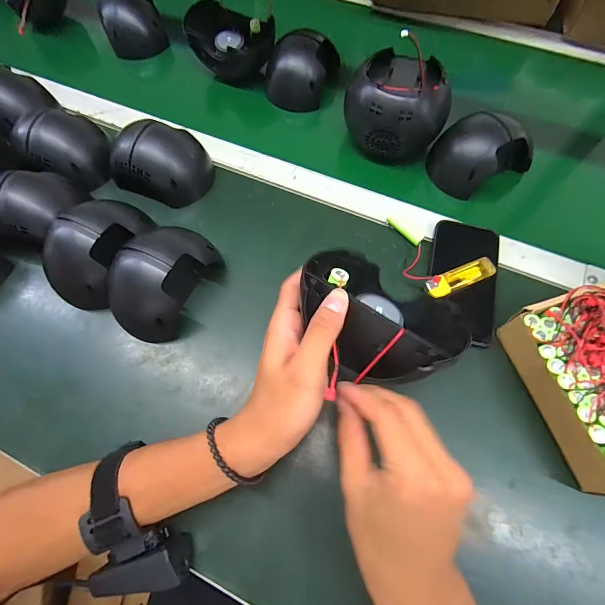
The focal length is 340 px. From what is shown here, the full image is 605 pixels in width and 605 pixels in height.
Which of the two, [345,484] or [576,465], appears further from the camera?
[576,465]

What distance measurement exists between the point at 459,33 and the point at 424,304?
656mm

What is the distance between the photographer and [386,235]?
1.365 feet

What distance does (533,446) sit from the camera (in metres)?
0.33

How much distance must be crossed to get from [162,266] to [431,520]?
298 millimetres

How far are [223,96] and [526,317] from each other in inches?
22.26

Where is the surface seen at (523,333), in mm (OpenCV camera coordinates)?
(206, 28, 321)

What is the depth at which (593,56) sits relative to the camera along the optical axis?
0.58 metres

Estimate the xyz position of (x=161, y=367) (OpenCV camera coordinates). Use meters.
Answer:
(-0.146, 0.067, 0.356)

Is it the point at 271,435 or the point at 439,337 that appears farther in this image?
the point at 439,337

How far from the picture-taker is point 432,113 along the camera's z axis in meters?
0.43

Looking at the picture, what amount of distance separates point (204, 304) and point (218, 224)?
0.11 metres

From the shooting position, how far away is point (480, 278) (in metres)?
0.38

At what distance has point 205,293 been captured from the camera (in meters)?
0.39

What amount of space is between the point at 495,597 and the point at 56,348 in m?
0.47

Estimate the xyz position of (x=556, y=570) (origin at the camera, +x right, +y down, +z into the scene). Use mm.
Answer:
(210, 222, 285)

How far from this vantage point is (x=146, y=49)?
58.3cm

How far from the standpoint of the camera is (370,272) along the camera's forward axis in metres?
0.31

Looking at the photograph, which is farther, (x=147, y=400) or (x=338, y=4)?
(x=338, y=4)

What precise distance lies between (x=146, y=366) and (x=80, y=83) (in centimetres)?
64.7

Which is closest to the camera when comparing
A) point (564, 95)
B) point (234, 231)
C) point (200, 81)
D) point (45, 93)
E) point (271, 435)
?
point (271, 435)

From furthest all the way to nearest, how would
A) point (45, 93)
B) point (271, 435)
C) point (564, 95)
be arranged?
point (564, 95) → point (45, 93) → point (271, 435)

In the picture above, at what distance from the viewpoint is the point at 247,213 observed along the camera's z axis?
0.43 metres
